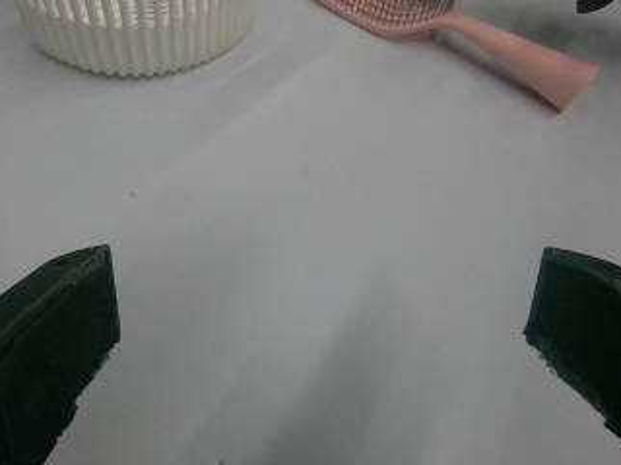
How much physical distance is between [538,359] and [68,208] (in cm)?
20.4

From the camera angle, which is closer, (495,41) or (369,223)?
(369,223)

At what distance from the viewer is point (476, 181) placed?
0.233m

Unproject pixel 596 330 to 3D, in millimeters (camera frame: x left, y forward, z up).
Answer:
(-49, 75, -17)

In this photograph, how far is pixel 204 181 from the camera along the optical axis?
0.654 feet

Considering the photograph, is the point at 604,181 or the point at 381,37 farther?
the point at 381,37

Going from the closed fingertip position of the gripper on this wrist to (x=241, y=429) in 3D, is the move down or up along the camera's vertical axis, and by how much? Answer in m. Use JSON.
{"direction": "down", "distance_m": 0.057}

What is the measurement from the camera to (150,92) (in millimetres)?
232

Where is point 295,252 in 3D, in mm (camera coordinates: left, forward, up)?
(7, 183, -9)

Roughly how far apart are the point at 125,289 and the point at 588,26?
44.0 cm

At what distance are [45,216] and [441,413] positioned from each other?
0.175 m

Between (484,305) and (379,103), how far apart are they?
5.47 inches

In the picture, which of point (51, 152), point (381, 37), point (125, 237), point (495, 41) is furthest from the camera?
point (381, 37)

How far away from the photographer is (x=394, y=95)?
0.270m

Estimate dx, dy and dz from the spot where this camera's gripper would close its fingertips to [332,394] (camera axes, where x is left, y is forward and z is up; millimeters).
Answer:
(-5, 35, -49)

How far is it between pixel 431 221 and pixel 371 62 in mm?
139

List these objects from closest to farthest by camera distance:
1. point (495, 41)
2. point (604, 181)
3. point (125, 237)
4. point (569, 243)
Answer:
point (125, 237), point (569, 243), point (604, 181), point (495, 41)

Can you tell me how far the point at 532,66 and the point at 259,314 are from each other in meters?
0.248

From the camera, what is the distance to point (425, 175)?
229 mm

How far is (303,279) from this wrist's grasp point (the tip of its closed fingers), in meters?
0.063

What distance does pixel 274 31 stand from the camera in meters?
0.295

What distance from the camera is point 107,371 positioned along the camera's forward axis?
0.455ft

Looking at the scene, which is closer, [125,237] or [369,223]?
[125,237]

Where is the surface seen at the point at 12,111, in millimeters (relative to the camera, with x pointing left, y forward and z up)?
(153, 206, 62)

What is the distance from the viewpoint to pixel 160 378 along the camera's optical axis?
14.1cm

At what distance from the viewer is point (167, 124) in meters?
0.219

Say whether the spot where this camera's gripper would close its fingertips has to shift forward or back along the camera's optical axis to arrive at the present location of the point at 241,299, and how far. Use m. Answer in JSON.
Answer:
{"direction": "forward", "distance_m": 0.051}
